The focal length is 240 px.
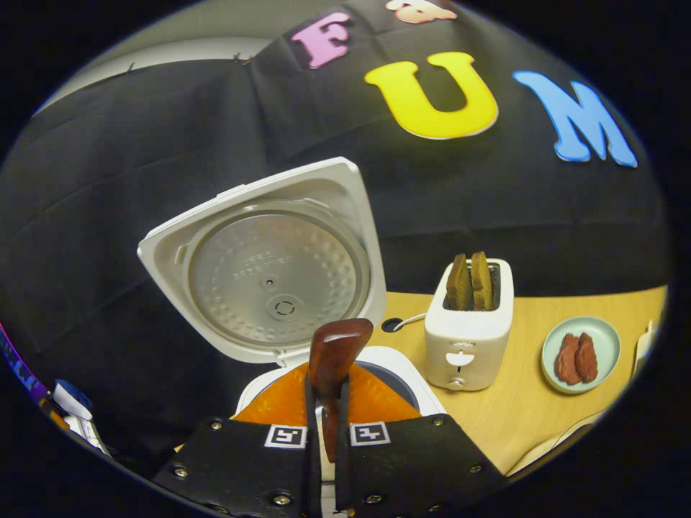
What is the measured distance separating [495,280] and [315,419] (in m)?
0.353

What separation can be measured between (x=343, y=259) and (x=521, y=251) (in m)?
0.519

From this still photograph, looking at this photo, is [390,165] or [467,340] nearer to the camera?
[467,340]

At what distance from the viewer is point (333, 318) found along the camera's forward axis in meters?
0.273

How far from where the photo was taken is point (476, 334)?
0.241 m

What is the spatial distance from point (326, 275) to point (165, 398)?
3.062ft

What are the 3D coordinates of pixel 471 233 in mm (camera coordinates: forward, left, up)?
(545, -335, 77)

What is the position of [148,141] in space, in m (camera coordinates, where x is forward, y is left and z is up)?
(0.531, 0.744, 0.536)

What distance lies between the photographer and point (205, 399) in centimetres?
65.8

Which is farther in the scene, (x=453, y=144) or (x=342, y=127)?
(x=342, y=127)

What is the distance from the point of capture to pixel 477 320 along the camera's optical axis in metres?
0.258

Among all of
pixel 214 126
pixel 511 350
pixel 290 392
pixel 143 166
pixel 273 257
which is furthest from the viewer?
pixel 214 126

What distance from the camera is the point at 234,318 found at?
0.249 metres

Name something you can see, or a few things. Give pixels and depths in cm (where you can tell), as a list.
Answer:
- rice cooker [294, 288]: 24.8 cm
- tabletop [538, 417]

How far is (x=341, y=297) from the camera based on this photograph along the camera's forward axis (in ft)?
0.863

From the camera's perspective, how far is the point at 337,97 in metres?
0.559

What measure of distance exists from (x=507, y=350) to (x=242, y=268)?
0.483m

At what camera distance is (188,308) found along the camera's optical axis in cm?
21.5
